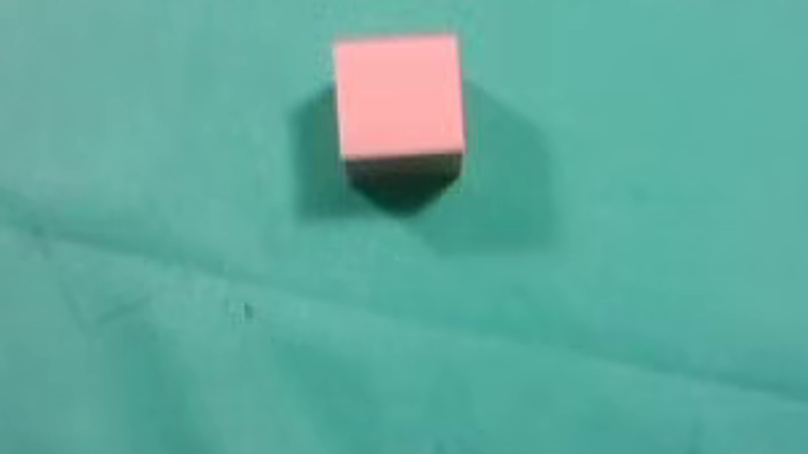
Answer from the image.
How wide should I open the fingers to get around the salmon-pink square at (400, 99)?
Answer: The span of the salmon-pink square at (400, 99) from edge to edge is 3.0 centimeters.
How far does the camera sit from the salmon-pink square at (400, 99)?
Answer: The camera is separated from the salmon-pink square at (400, 99) by 32.3 centimeters.
